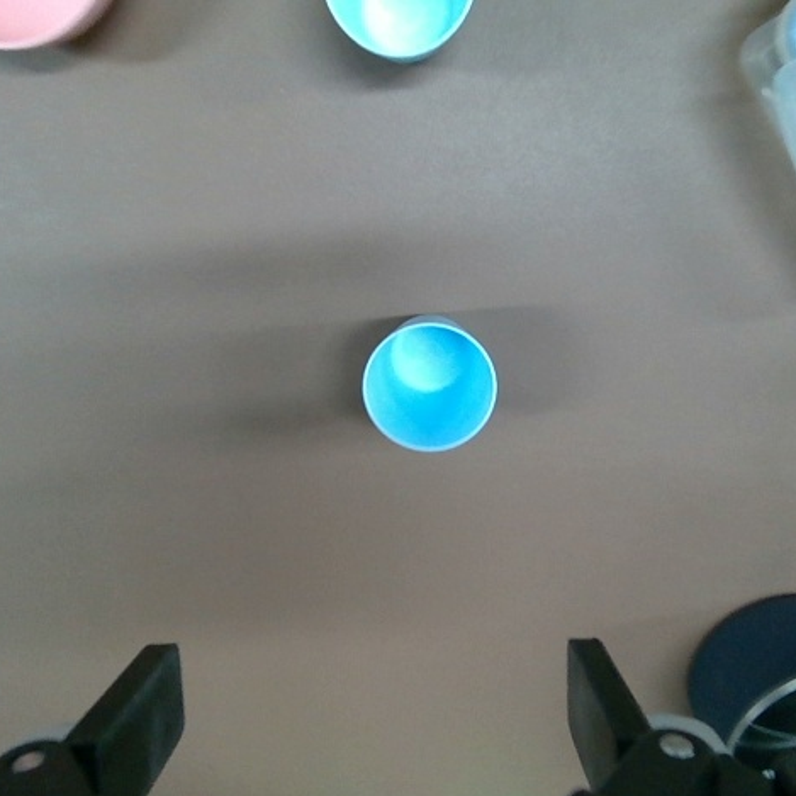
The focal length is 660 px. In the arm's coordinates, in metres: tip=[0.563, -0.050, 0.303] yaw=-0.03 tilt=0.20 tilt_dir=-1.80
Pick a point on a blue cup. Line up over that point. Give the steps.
Blue cup: at (428, 377)
Where the gripper would land: (417, 360)
Gap right in the image: about 0.008 m
Gap up in the image: about -0.013 m
Image right, in the arm's axes = (cos(yaw), sin(yaw)) = (cos(-0.03), sin(-0.03)) = (1.000, -0.030)
Image up, in the arm's axes = (-sin(yaw), cos(yaw)) = (0.030, 1.000)
Move = gap right * image right + gap up * image up = 0.008 * (1.000, -0.030) + (-0.013) * (0.030, 1.000) = (0.008, -0.013) m
New position = tip + move = (0.563, -0.050) + (0.008, -0.013) = (0.571, -0.063) m
Length of the move = sqrt(0.008^2 + (-0.013)^2) = 0.015 m
Lined up before the move (within 0.02 m)? 0.015 < 0.02, so yes
